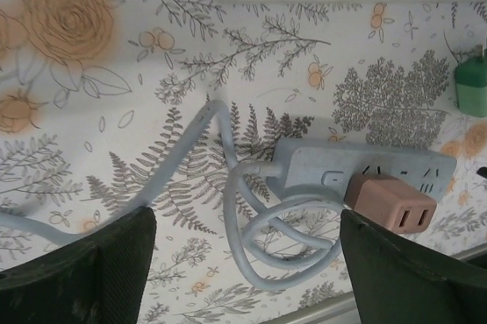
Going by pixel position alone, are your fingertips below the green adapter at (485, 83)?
Yes.

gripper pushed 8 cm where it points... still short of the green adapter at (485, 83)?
yes

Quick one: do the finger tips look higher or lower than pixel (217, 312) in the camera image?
The finger tips are higher in the camera image.

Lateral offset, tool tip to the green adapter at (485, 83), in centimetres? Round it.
Something like 19 cm right.

